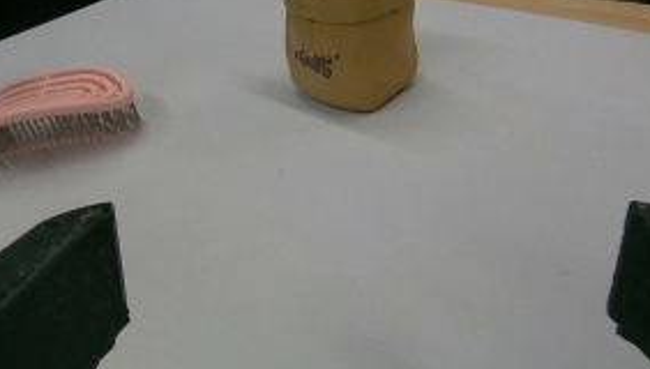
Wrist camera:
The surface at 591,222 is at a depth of eight inches.
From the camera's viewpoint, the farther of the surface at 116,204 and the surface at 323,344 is the surface at 116,204.
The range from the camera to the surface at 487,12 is sixteen inches.
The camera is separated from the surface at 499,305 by seven inches.
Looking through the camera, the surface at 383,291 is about eight inches away.
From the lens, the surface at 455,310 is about eight inches away.
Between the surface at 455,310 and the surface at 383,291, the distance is one inch.
